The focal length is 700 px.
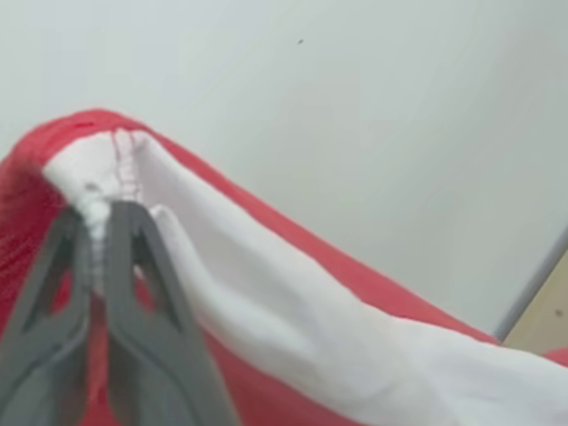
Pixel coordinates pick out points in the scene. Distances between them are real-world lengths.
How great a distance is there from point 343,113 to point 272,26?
137 millimetres

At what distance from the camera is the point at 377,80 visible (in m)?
0.780

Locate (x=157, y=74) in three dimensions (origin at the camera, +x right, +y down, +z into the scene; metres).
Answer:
(-0.119, -0.134, 0.660)

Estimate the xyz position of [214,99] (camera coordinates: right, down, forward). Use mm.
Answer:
(-70, -118, 719)

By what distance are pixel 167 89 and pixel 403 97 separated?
0.895ft

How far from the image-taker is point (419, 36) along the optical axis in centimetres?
79.3

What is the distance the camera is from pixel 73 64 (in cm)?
59.4

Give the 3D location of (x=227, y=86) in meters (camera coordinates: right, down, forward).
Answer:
(-0.057, -0.131, 0.720)

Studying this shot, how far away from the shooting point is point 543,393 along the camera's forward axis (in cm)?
24.1

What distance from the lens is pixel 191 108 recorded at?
705 millimetres

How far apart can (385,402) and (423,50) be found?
688 mm

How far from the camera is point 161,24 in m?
0.639

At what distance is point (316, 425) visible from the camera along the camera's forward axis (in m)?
0.154

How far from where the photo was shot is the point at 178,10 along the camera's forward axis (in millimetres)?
643

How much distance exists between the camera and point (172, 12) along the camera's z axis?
64.0cm
